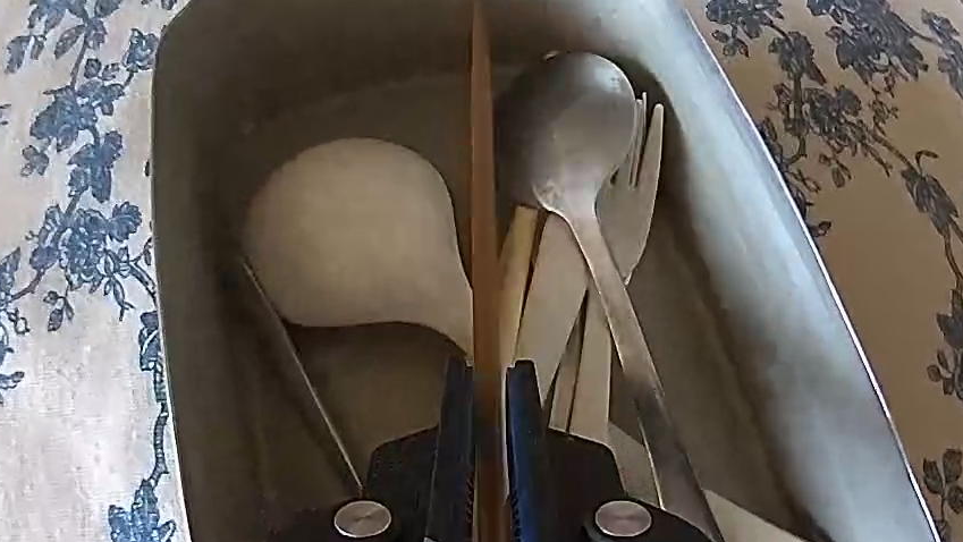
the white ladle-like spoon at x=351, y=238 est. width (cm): 5.2
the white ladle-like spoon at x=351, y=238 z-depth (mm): 158
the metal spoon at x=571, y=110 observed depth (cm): 17.7
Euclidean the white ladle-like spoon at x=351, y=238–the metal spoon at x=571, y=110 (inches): 2.5
